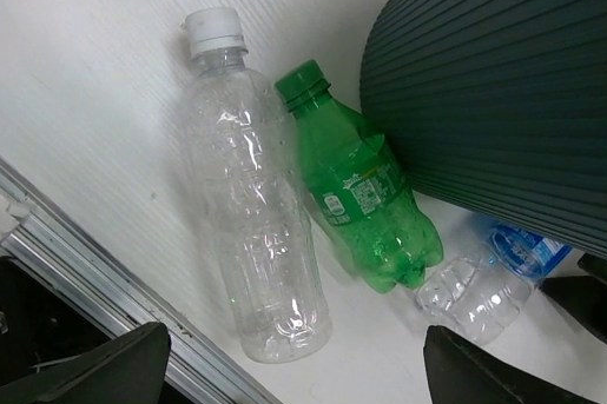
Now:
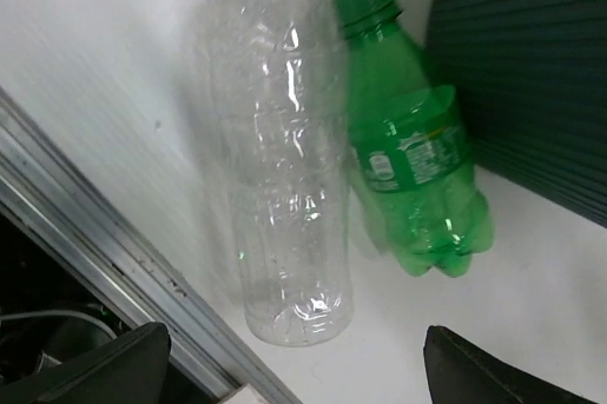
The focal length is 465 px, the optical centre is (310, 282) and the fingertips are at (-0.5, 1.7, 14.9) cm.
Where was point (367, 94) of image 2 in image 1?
[314, 150]
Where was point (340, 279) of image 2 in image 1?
[313, 300]
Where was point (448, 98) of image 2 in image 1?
[379, 144]
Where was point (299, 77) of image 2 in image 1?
[256, 144]
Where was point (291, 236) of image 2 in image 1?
[267, 268]
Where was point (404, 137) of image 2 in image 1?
[346, 178]
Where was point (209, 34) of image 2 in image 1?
[184, 123]
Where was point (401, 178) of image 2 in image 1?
[351, 211]
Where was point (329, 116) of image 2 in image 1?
[282, 170]
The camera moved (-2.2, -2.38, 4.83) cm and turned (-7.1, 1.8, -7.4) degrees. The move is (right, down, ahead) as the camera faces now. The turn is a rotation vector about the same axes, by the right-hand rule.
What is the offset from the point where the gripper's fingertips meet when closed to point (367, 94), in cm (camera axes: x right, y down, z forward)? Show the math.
In image 1: (314, 150)
Lens distortion: small
Corrected for the turn = (314, 150) rotated by (7.1, -1.8, 7.4) degrees = (321, 86)
Disparity in x = 321 - 367 = -46 px
Pixels from centre = 321 - 310 = 11 px
Depth = (focal length × move right - pixels from centre × move ahead) / disparity = (465 × (-2.2) - 11 × 4.83) / (-46) = (-1023 - 53.13) / (-46) = -1076.13 / (-46) = 23.4 cm
Right of the camera = (x - centre x) × depth / focal length = (367 - 310) × 23.4 / 465 = 2.9 cm
Down from the camera = (y - centre y) × depth / focal length = (94 - 282) × 23.4 / 465 = -9.5 cm
Offset = (right, down, depth) - fingertips = (2.9, -9.5, 23.4) - (-0.5, 1.7, 14.9) = (3.4, -11.2, 8.5) cm
Between the fingers? no
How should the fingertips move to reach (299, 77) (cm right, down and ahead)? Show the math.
In image 1: (256, 144)
Lens distortion: small
Corrected for the turn = (256, 144) rotated by (7.1, -1.8, 7.4) degrees = (261, 71)
Disparity in x = 261 - 299 = -38 px
Pixels from centre = 261 - 310 = -49 px
Depth = (focal length × move right - pixels from centre × move ahead) / disparity = (465 × (-2.2) - (-49) × 4.83) / (-38) = (-1023 - (-236.67)) / (-38) = -786.33 / (-38) = 20.7 cm
Right of the camera = (x - centre x) × depth / focal length = (299 - 310) × 20.7 / 465 = -0.5 cm
Down from the camera = (y - centre y) × depth / focal length = (77 - 282) × 20.7 / 465 = -9.1 cm
Offset = (right, down, depth) - fingertips = (-0.5, -9.1, 20.7) - (-0.5, 1.7, 14.9) = (0.0, -10.8, 5.8) cm
Between the fingers? no
